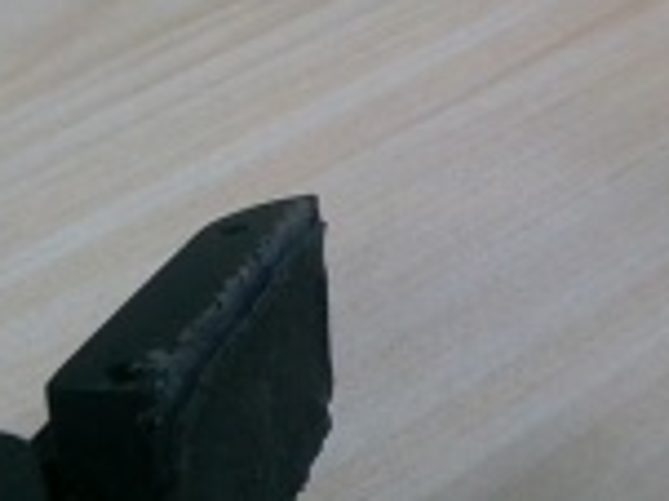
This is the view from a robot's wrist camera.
I want to know how far the surface at (276, 294) is from the camera. Give it in inches. Roughly is fine. Leave out the unit.
3
Work out how far the surface at (436, 405) is from the camera's viewpoint. Give it in inches. Roughly is fine. Leave out the unit.
5
Let me know whether the surface at (210, 365) is farther from the camera than 6 in.
no
